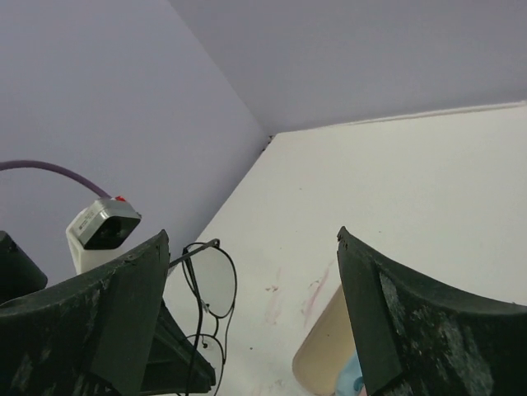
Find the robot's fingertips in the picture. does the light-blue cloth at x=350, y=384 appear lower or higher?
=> Lower.
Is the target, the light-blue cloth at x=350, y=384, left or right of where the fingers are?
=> Right.
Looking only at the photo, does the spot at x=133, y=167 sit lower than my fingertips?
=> No.
